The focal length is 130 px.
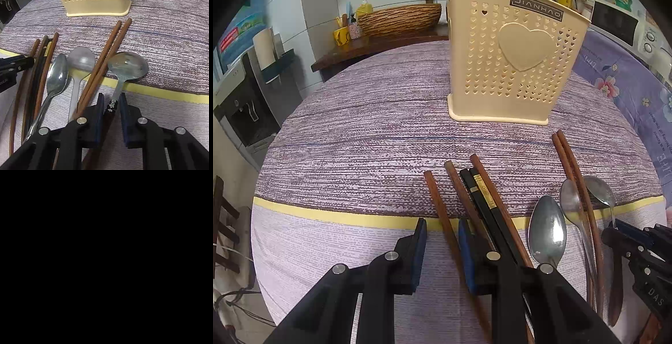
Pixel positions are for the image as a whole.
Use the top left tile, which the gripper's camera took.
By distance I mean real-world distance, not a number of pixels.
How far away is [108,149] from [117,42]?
0.437 feet

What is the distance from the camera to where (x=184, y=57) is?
0.136m

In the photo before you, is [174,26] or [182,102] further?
[174,26]

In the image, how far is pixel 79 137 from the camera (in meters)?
0.073

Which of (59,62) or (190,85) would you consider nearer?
(190,85)

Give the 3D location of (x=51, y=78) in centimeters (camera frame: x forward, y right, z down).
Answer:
(14.8, -6.6, -0.6)

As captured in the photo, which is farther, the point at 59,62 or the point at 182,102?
the point at 59,62

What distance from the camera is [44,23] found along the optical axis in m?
0.241

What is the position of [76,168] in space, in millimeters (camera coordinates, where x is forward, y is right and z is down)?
(50, -14, 41)

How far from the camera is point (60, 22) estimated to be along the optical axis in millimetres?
227

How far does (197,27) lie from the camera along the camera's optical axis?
0.150m

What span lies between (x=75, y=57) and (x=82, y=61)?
0.011m

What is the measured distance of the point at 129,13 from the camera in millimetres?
195

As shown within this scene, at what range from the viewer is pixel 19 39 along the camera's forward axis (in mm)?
242

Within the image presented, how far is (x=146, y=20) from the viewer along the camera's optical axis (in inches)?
7.02

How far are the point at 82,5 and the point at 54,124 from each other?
0.204m

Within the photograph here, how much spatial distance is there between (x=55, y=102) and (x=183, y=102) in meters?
0.148
